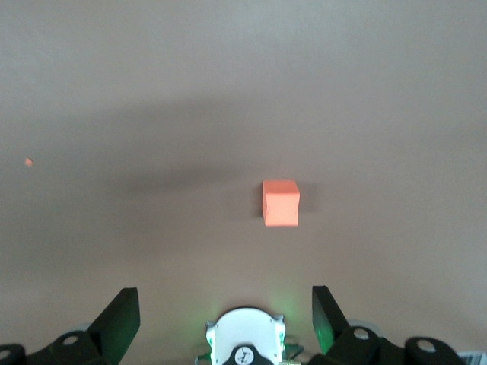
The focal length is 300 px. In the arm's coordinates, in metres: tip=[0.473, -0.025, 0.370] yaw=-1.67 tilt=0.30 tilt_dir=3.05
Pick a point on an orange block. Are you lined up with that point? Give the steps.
Orange block: at (279, 193)
Going straight down, the gripper lands at: (235, 128)
Gap right in the picture ≈ 0.073 m
Gap up in the picture ≈ -0.099 m
Picture right, in the arm's axes = (cos(yaw), sin(yaw)) = (cos(-1.67), sin(-1.67)) = (-0.099, -0.995)
Picture up, in the arm's axes = (-sin(yaw), cos(yaw)) = (0.995, -0.099)
Move = gap right * picture right + gap up * picture up = 0.073 * (-0.099, -0.995) + (-0.099) * (0.995, -0.099) = (-0.106, -0.063) m
Target = tip + move = (0.473, -0.025) + (-0.106, -0.063) = (0.367, -0.088) m
Length of the move = sqrt((-0.106)^2 + (-0.063)^2) = 0.123 m
Lined up (within 0.02 m)? 0.123 >= 0.02, so no
